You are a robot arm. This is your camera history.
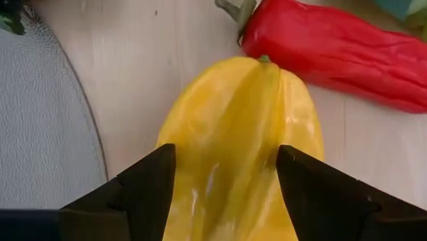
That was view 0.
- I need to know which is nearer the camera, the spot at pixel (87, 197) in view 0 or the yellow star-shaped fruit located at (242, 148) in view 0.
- the spot at pixel (87, 197) in view 0
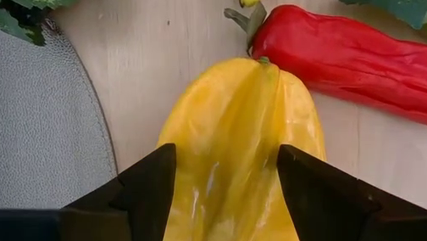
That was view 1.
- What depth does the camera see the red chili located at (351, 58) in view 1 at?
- about 5.0 in
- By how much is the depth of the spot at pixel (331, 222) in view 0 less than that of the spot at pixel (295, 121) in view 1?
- 1.7 in
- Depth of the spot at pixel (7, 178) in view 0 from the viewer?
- about 6.0 in
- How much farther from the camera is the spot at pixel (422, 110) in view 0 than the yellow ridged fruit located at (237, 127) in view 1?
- 1.4 in
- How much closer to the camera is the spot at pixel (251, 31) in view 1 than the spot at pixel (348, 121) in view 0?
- 1.3 in
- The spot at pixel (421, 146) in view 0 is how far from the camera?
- about 6.8 in
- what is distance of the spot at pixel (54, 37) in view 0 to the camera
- about 5.9 in
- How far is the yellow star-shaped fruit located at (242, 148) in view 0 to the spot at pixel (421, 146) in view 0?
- about 5.3 in
